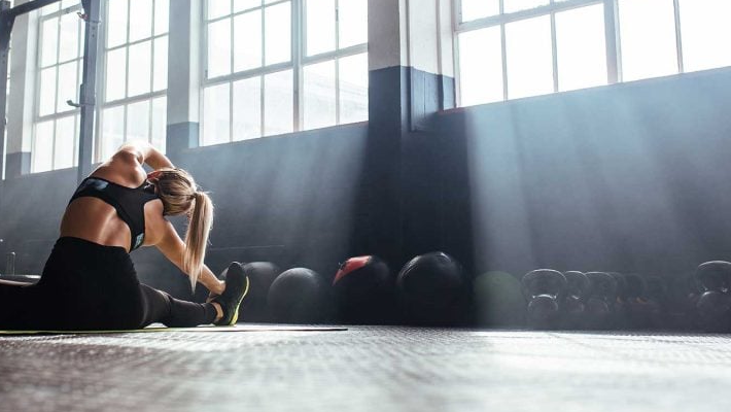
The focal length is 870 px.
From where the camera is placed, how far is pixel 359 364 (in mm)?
1813

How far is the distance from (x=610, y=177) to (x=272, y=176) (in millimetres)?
2717

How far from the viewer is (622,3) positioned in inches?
223

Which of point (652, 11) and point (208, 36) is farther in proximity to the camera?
point (208, 36)

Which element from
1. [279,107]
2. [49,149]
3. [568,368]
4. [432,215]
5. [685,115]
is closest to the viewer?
[568,368]

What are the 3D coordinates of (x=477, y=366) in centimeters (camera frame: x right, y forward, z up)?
(23, 183, -33)

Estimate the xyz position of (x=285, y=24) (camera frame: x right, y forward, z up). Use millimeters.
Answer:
(-665, 7157, 1517)

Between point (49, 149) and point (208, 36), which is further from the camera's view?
point (49, 149)

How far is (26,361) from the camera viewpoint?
1796 millimetres

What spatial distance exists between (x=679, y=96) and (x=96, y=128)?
5795 millimetres

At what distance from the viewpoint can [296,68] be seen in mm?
6997

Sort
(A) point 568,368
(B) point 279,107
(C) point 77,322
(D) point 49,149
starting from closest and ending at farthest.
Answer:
(A) point 568,368 → (C) point 77,322 → (B) point 279,107 → (D) point 49,149

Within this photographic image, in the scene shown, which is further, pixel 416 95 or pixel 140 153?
pixel 416 95

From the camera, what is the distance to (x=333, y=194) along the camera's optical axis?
6.48 m

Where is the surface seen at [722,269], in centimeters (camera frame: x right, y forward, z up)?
(170, 430, -30)

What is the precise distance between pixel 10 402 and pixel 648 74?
5058 mm

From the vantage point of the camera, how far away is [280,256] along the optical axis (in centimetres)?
667

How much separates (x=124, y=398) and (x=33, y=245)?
775cm

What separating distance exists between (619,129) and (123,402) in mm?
4711

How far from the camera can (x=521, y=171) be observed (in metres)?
5.76

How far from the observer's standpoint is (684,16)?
541 centimetres

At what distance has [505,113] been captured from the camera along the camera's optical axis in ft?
19.2

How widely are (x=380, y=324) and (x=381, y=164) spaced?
122 cm
